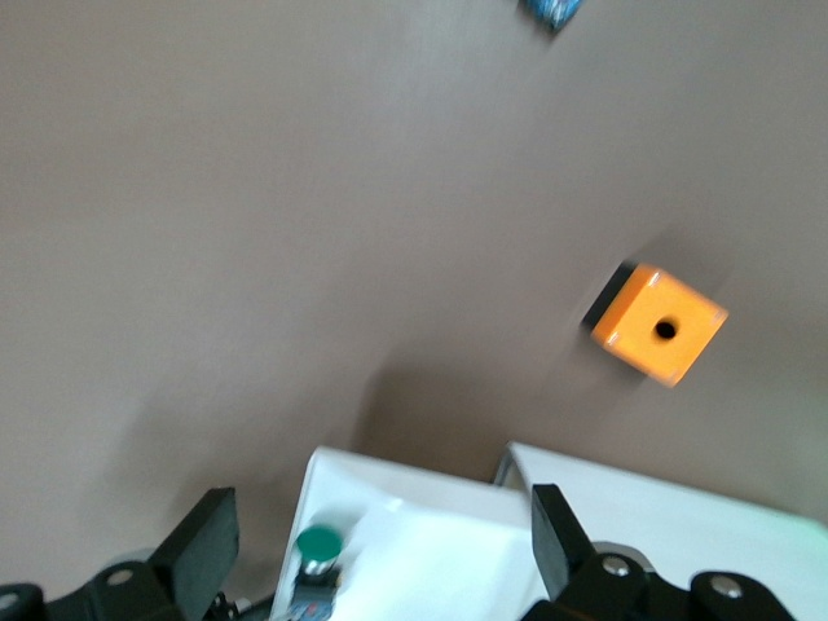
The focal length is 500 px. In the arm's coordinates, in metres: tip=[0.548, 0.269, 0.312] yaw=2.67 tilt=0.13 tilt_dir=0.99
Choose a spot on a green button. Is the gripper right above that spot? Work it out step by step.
Green button: pixel (320, 542)
Spot straight below the gripper: (406, 294)
Error right in the image ≈ -0.071 m
Error up in the image ≈ -0.180 m
Image right, in the arm's axes = (cos(yaw), sin(yaw)) = (cos(2.67), sin(2.67)) = (-0.891, 0.454)
Image up, in the arm's axes = (-sin(yaw), cos(yaw)) = (-0.454, -0.891)
Move = error right × image right + error up × image up = -0.071 × (-0.891, 0.454) + (-0.180) × (-0.454, -0.891) = (0.145, 0.128) m
Goal = tip + move = (0.548, 0.269) + (0.145, 0.128) = (0.693, 0.397) m
Distance to move = √(0.145² + 0.128²) = 0.193 m
Lined up (within 0.02 m)? 0.193 ≥ 0.02, so no
